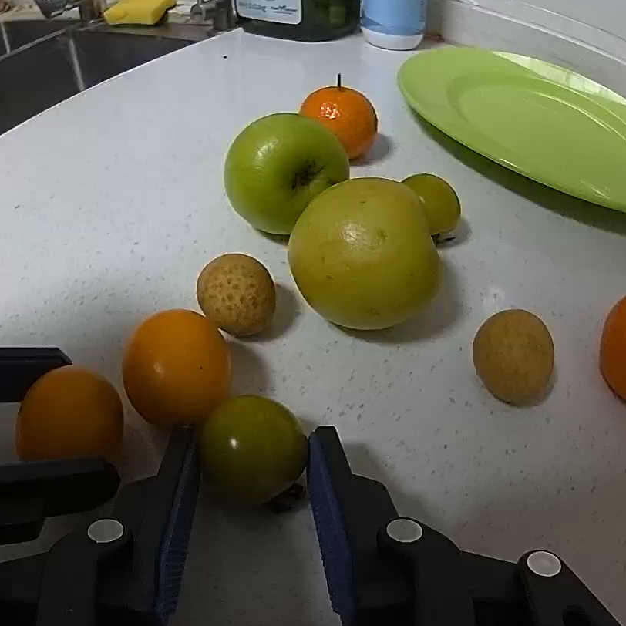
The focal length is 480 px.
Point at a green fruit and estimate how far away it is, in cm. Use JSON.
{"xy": [252, 445], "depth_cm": 11.2}
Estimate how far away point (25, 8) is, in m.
0.780
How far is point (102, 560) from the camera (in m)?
0.069
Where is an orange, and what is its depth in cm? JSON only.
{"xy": [175, 361], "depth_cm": 12.7}
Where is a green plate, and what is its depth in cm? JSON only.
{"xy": [539, 118], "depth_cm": 26.4}
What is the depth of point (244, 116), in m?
0.281
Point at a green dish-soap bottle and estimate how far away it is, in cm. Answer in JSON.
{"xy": [277, 3], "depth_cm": 36.2}
